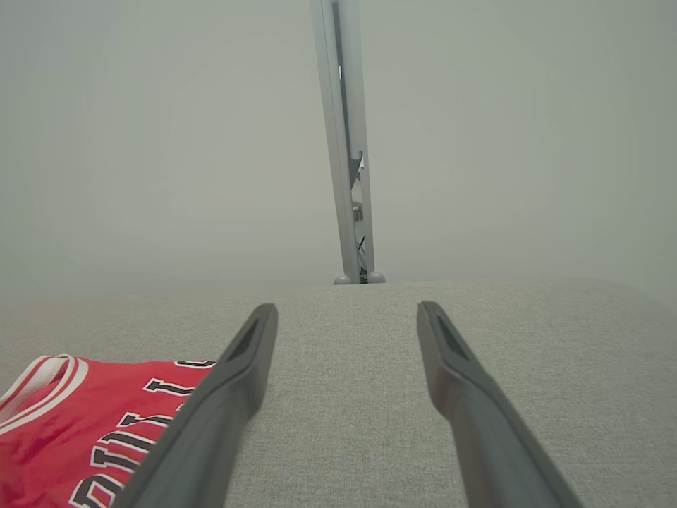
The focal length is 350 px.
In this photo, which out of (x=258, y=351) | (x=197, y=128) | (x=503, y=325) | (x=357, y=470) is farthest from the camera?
(x=197, y=128)

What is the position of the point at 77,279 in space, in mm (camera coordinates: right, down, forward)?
(-644, 64, 855)

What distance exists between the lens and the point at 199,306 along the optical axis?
0.46 m

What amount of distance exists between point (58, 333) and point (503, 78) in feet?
2.54

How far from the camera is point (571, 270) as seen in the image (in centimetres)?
72.9

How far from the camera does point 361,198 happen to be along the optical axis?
2.391ft

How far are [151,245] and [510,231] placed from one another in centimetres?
78.3

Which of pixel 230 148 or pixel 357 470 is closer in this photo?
pixel 357 470

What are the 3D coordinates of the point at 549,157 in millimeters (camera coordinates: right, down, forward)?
(390, -178, 650)

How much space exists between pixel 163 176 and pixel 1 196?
0.40m

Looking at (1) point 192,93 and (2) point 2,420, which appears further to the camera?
(1) point 192,93

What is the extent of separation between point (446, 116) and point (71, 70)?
702mm

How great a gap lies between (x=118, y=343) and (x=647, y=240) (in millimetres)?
936

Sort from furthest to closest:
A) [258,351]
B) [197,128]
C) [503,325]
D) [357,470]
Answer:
[197,128], [503,325], [357,470], [258,351]

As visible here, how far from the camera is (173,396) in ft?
0.86

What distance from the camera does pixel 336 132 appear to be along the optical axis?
0.68 meters

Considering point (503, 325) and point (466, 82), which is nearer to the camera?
point (503, 325)

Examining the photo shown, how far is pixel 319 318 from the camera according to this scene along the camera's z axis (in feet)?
1.30

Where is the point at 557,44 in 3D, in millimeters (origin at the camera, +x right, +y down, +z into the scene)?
(359, -343, 583)

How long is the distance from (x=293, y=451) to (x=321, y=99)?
593 mm

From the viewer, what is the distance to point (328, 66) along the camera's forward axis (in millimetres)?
637

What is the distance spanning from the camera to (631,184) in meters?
0.65

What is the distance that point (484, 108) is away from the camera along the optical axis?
24.93 inches
